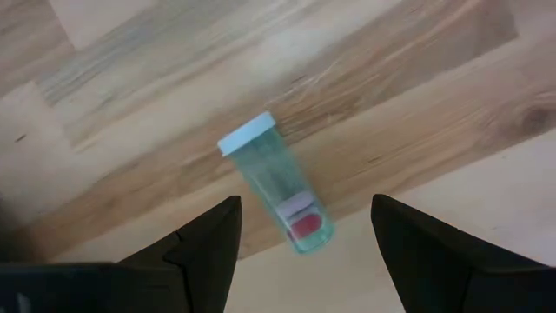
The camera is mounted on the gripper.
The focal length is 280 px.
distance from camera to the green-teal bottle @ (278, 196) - 13.1 centimetres
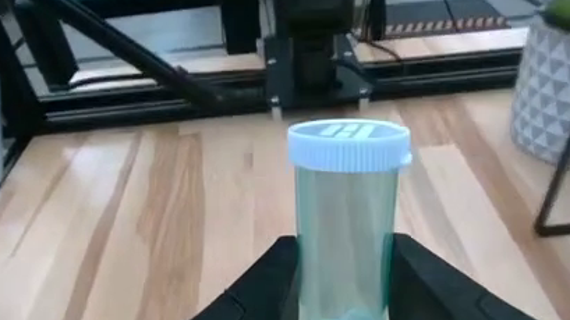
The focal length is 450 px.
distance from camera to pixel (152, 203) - 44.7 centimetres
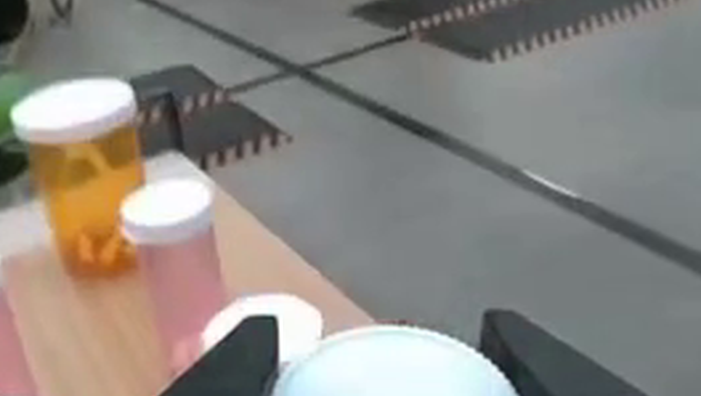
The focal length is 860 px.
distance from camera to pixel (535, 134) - 257.5 centimetres
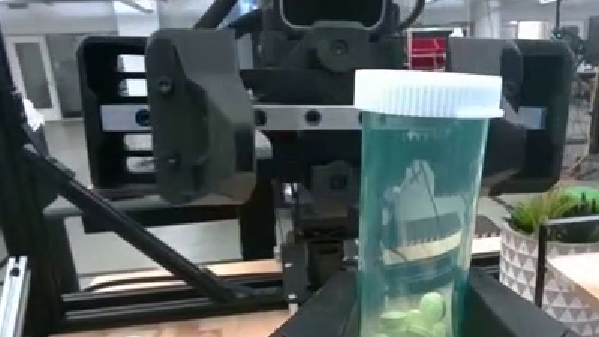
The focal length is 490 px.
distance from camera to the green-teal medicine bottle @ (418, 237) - 8.9 centimetres
